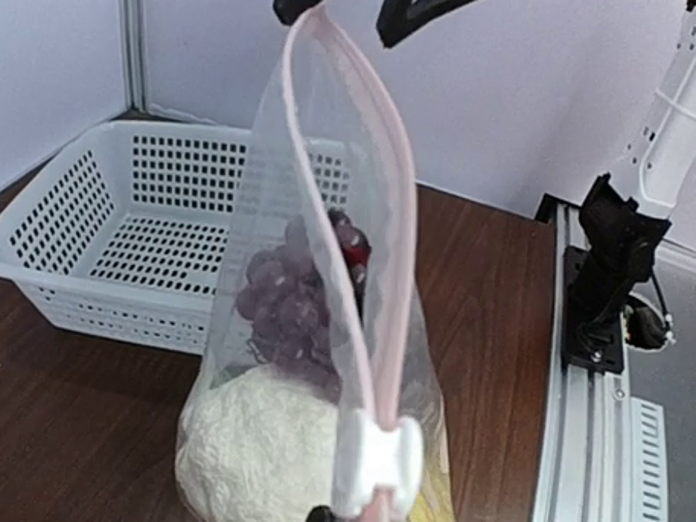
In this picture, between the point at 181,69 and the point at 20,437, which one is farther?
the point at 181,69

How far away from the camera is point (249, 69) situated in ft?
2.470

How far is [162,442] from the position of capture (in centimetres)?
35.9

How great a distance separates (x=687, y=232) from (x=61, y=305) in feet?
2.585

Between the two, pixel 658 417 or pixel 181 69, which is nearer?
pixel 658 417

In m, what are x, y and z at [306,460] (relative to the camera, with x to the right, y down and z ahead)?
(-0.018, 0.087, 0.211)

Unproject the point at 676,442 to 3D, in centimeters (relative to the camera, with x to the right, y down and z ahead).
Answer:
(31.8, 17.3, 40.3)

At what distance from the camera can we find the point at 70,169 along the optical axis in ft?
1.533

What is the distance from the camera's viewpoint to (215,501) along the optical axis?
21.0 cm

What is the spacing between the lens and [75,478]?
32.0 cm

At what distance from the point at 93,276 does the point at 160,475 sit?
0.233 meters

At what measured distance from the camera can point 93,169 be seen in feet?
1.656

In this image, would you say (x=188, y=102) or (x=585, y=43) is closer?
(x=585, y=43)

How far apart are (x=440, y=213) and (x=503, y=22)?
268mm

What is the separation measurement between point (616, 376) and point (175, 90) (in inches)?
30.76

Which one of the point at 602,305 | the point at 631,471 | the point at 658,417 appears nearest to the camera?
the point at 631,471

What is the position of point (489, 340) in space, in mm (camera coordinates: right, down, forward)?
(139, 78, 487)

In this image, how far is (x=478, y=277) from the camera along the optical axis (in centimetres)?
56.0

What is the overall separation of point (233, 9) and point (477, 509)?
722 mm

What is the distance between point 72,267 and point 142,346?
0.404ft

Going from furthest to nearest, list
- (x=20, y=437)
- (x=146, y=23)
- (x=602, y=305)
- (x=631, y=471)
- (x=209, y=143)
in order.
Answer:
1. (x=146, y=23)
2. (x=209, y=143)
3. (x=602, y=305)
4. (x=631, y=471)
5. (x=20, y=437)

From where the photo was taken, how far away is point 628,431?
1.347ft

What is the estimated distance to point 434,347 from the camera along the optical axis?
0.472m
